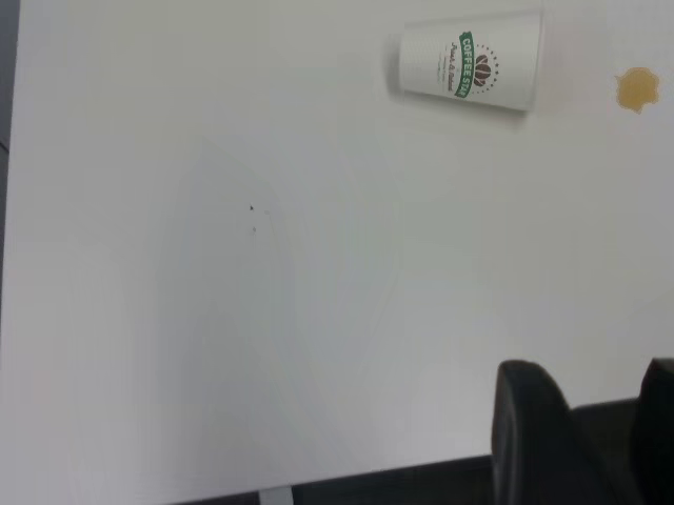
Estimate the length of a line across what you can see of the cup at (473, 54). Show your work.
Actual span: about 11.7 cm
Edges: (401, 46), (537, 61)
Span in pixels = sqrt((537 - 401)^2 + (61 - 46)^2) = 137 px
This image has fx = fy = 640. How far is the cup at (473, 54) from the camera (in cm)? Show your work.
Depth = focal length * actual span / span in pixels = 640 * 11.7 / 137 = 54.7 cm
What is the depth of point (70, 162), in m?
0.581
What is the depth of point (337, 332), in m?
0.520
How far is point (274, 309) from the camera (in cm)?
52.8
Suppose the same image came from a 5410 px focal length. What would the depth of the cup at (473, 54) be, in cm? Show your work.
Depth = focal length * actual span / span in pixels = 5410 * 11.7 / 137 = 462.0 cm
